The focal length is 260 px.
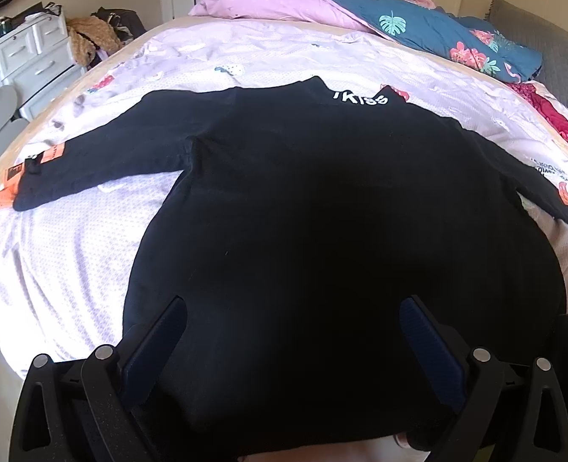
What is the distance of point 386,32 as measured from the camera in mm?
770

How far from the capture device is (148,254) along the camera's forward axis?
6.71 inches

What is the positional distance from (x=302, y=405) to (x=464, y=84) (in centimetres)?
78.3

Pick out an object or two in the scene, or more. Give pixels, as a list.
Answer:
- cuffs (10, 180)

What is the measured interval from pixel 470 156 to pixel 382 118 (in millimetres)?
138

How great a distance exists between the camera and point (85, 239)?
0.185 meters

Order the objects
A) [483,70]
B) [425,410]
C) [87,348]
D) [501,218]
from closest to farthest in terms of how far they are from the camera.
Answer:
[425,410] → [87,348] → [501,218] → [483,70]

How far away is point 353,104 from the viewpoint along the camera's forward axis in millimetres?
339

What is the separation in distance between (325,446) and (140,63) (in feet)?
2.375

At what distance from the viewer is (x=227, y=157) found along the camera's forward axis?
234 millimetres

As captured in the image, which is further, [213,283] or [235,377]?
[213,283]

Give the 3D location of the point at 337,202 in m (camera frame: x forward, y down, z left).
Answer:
(0.219, -0.024, -0.045)

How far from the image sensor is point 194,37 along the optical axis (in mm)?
512

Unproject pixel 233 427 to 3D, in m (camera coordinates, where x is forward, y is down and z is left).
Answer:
(0.124, 0.119, 0.032)

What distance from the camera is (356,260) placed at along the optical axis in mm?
186

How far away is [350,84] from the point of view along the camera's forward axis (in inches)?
15.78

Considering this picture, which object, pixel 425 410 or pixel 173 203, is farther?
pixel 173 203

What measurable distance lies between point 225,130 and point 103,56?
1585 mm
